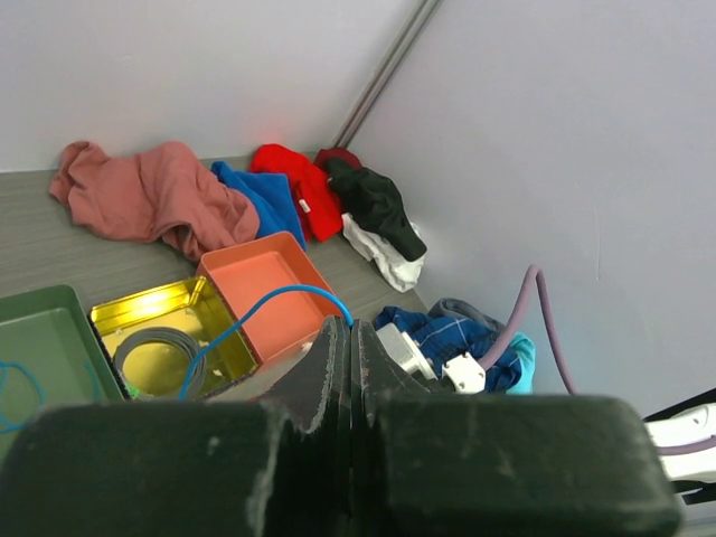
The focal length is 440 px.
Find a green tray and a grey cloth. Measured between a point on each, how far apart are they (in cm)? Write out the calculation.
Green tray: at (46, 332), depth ≈ 56.0 cm
Grey cloth: at (455, 308), depth ≈ 80.3 cm
Offset in the image plane ≈ 58.0 cm
Depth offset = 80.3 - 56.0 = 24.3 cm
Distance = √(offset in the image plane² + depth offset²) = √(58.0² + 24.3²) = 62.9 cm
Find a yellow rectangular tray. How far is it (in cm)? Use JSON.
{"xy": [190, 307], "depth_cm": 68.5}
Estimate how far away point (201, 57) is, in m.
0.683
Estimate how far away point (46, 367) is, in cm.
53.8
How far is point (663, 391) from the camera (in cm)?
72.1
